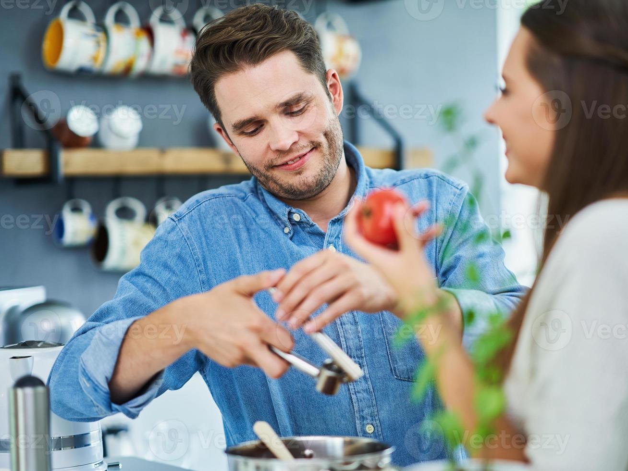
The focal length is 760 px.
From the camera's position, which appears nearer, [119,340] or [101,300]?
[119,340]

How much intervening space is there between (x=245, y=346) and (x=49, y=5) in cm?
184

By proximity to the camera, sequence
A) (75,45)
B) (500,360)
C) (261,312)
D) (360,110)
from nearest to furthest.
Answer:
1. (500,360)
2. (261,312)
3. (75,45)
4. (360,110)

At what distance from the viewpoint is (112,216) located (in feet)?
8.20

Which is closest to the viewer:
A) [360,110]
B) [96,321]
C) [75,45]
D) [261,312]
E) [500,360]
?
[500,360]

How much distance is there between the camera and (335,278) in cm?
97

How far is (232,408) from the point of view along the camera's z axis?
146 cm

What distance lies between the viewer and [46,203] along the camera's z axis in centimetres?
246

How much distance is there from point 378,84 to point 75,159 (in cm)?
139

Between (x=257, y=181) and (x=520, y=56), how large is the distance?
780 mm

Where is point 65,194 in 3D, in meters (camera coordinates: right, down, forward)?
(-0.81, -0.13, 2.50)

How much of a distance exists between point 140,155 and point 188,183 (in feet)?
1.10

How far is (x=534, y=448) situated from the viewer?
0.74 meters

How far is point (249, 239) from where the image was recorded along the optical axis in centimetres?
150

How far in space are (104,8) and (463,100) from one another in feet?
5.34

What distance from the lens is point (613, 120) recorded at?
812 mm

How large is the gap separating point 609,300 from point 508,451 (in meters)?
0.21

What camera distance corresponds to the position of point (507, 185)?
3597 millimetres

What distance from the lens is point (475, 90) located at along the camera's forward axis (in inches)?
138

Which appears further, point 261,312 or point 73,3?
point 73,3

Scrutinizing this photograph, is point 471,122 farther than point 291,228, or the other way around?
point 471,122

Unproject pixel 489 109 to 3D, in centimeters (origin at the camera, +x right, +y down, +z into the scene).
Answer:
(22, -16, 93)

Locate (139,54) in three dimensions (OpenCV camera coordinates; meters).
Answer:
(-0.55, -0.58, 2.42)
